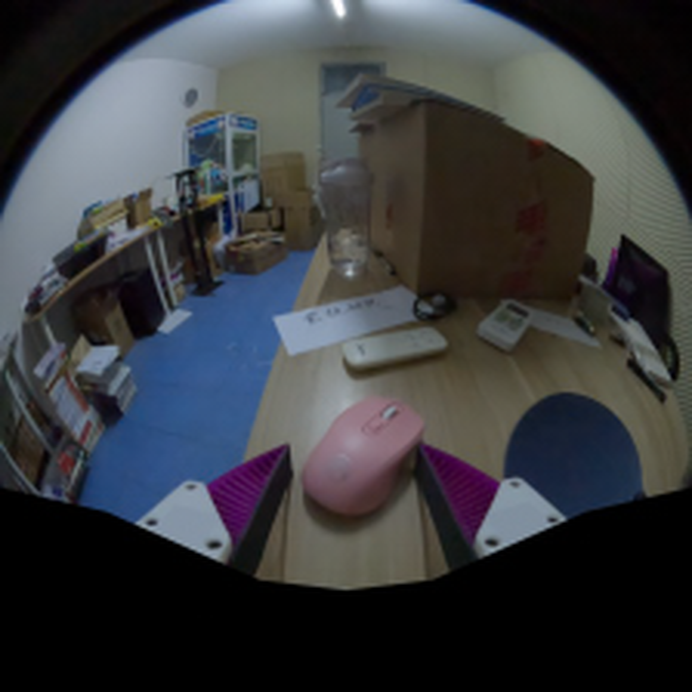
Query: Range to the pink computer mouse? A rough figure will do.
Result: about 147 mm
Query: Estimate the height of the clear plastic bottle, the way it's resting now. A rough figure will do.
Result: about 199 mm
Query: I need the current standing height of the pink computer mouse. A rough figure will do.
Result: about 50 mm
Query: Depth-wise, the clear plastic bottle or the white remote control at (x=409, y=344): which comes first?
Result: the white remote control
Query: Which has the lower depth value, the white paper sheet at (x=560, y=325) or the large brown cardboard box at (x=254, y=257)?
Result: the white paper sheet
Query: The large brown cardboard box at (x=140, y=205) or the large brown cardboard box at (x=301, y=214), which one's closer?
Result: the large brown cardboard box at (x=140, y=205)
